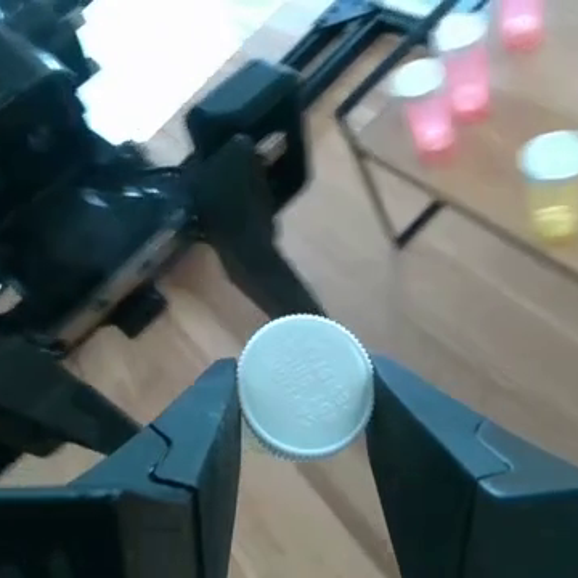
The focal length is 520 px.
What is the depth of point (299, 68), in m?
0.632
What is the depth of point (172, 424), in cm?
7.4
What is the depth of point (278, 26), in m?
0.701
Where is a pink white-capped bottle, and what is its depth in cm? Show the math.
Pixel: (418, 79)
Edge pixels: (405, 112), (448, 106)
Size in the image = √((448 − 405)² + (112 − 106)²) = 43 px
True size ≈ 2.5 cm
Depth = focal length × true size / size in the image = 520 × 2.5 / 43 = 30.2 cm
